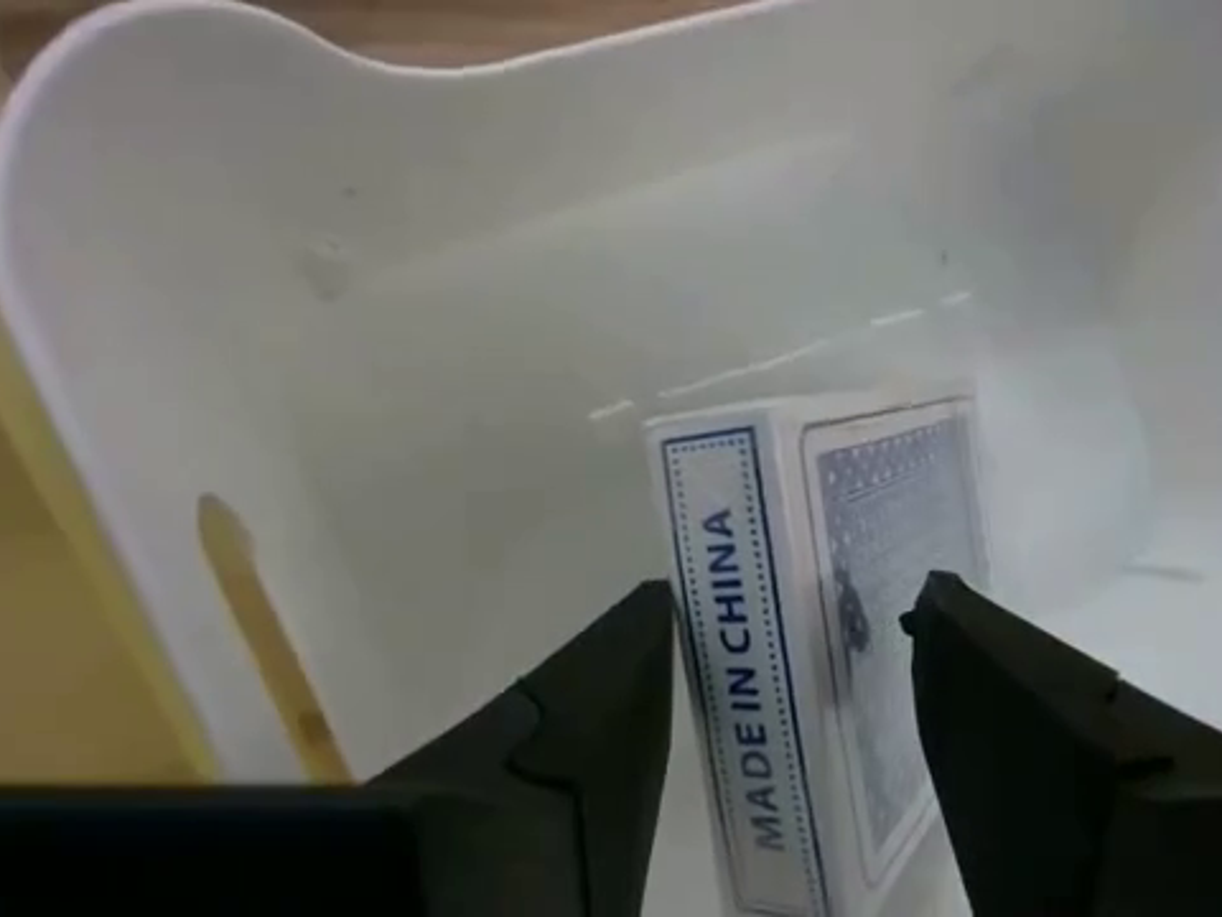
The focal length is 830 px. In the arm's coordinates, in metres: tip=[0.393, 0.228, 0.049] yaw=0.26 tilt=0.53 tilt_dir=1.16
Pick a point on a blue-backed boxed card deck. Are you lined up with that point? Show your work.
Blue-backed boxed card deck: at (823, 612)
Where the gripper would land: (790, 611)
Gap right in the picture ≈ 0.000 m
Gap up in the picture ≈ 0.001 m
Picture right, in the arm's axes = (cos(yaw), sin(yaw)) = (cos(0.26), sin(0.26)) = (0.966, 0.257)
Picture up, in the arm's axes = (-sin(yaw), cos(yaw)) = (-0.257, 0.966)
Move = gap right × picture right + gap up × picture up = 0.000 × (0.966, 0.257) + 0.001 × (-0.257, 0.966) = (0.000, 0.001) m
Goal = tip + move = (0.393, 0.228) + (0.000, 0.001) = (0.393, 0.229) m
Distance to move = √(0.000² + 0.001²) = 0.001 m
Lined up (within 0.02 m)? 0.001 < 0.02, so yes
